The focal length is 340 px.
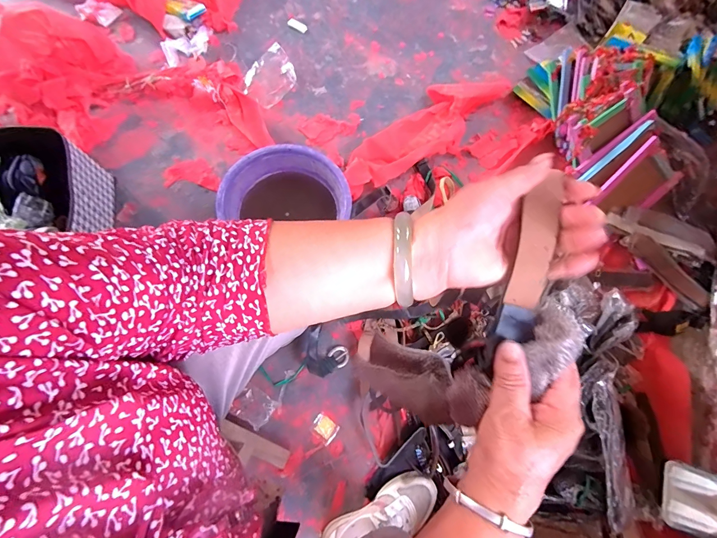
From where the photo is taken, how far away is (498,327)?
263 mm

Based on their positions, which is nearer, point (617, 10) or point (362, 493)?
point (362, 493)

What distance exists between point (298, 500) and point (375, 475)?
167 millimetres

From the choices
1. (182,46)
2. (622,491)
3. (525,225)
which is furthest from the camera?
(182,46)

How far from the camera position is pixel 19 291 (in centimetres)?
16.4

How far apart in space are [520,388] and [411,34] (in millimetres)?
1215

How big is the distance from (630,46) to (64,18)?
4.918 ft

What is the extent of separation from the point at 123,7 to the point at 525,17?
1283mm

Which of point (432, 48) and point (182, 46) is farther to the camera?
point (432, 48)

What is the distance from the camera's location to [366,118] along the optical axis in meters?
0.980

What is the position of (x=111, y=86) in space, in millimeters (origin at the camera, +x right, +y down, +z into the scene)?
(-690, -508, 961)

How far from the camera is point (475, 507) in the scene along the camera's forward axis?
24.1 centimetres

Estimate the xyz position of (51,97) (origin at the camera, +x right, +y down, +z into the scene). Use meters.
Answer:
(-0.834, -0.465, 0.934)

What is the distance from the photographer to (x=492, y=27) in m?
1.110

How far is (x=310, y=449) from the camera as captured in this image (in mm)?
733

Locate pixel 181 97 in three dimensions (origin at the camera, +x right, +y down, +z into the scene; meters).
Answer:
(-0.511, -0.495, 0.995)

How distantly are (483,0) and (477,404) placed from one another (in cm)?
137.2

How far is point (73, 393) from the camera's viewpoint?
194 mm

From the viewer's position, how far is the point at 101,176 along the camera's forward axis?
2.731 ft

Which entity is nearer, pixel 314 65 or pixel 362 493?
pixel 362 493

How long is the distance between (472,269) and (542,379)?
3.61 inches

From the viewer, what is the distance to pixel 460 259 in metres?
0.259

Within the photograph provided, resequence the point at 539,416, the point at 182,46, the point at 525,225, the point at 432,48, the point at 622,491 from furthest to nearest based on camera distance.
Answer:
1. the point at 432,48
2. the point at 182,46
3. the point at 622,491
4. the point at 525,225
5. the point at 539,416
